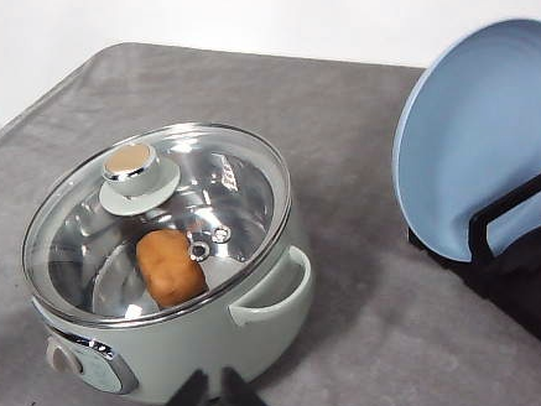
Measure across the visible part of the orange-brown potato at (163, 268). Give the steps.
Actual span ≈ 4.5 cm
Opposite edges: (143, 279), (189, 256)
Span in the image = √((189 − 143)² + (279 − 256)²) = 51 px
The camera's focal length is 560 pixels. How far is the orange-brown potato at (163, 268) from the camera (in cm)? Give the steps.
Depth = focal length × actual span / span in the image = 560 × 4.5 / 51 = 49.4 cm
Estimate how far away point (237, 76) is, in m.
0.873
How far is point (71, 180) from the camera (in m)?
0.546
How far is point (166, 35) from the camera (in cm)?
100.2
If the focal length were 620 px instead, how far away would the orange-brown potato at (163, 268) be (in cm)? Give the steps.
Depth = focal length × actual span / span in the image = 620 × 4.5 / 51 = 54.7 cm
